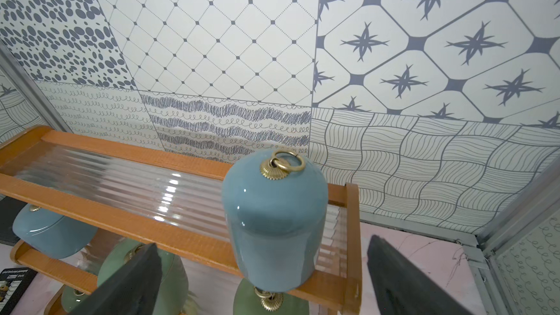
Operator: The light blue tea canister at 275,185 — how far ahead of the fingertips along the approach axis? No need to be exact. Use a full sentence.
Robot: Ignoring sideways offset, the light blue tea canister at 275,185 is ahead of the fingertips along the gripper's pointing direction by 4 cm.
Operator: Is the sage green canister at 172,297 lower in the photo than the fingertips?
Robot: Yes.
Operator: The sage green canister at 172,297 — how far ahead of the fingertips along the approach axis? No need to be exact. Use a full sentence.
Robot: Ignoring sideways offset, the sage green canister at 172,297 is ahead of the fingertips along the gripper's pointing direction by 8 cm.
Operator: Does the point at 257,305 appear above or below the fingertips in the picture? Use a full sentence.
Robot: The point at 257,305 appears below the fingertips in the picture.
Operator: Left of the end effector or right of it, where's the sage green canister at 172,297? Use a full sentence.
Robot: For alignment with the sage green canister at 172,297, the direction of travel is left.
